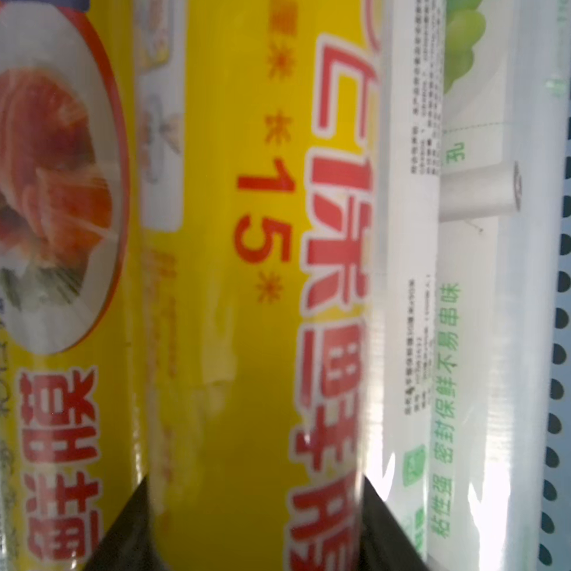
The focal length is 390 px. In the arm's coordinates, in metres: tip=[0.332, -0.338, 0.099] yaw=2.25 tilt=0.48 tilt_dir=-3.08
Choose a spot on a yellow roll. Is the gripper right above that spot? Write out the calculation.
Yellow roll: pixel (247, 299)
Spot straight below the gripper: (256, 497)
Offset right in the picture ≈ -0.010 m
Offset up in the picture ≈ 0.050 m
Picture right, in the arm's axes = (cos(yaw), sin(yaw)) = (cos(2.25), sin(2.25)) = (-0.628, 0.778)
Picture up, in the arm's axes = (-sin(yaw), cos(yaw)) = (-0.778, -0.628)
Move = offset right × picture right + offset up × picture up = -0.010 × (-0.628, 0.778) + 0.050 × (-0.778, -0.628) = (-0.033, -0.039) m
Target = tip + move = (0.332, -0.338) + (-0.033, -0.039) = (0.299, -0.377) m
Distance to move = √((-0.033)² + (-0.039)²) = 0.051 m
Lined up (within 0.02 m)? 0.051 ≥ 0.02, so no
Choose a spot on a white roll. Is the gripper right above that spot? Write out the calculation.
White roll: pixel (411, 238)
Spot straight below the gripper: (256, 497)
Offset right in the picture ≈ 0.041 m
Offset up in the picture ≈ 0.058 m
Picture right, in the arm's axes = (cos(yaw), sin(yaw)) = (cos(2.25), sin(2.25)) = (-0.628, 0.778)
Picture up, in the arm's axes = (-sin(yaw), cos(yaw)) = (-0.778, -0.628)
Move = offset right × picture right + offset up × picture up = 0.041 × (-0.628, 0.778) + 0.058 × (-0.778, -0.628) = (-0.071, -0.005) m
Target = tip + move = (0.332, -0.338) + (-0.071, -0.005) = (0.261, -0.343) m
Distance to move = √((-0.071)² + (-0.005)²) = 0.071 m
Lined up (within 0.02 m)? 0.071 ≥ 0.02, so no
